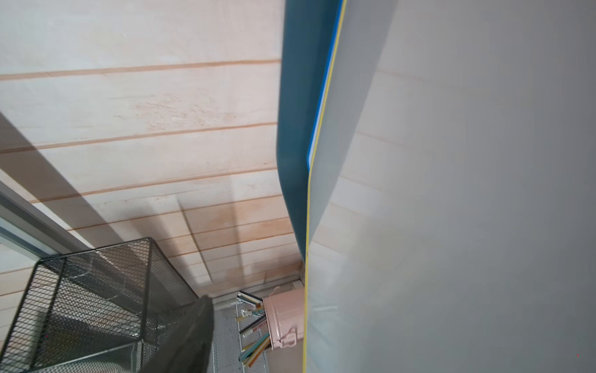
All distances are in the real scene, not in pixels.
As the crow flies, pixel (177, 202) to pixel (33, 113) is 17.2 centimeters.
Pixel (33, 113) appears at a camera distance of 18.5 centimeters.
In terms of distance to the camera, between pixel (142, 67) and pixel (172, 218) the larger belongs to pixel (172, 218).
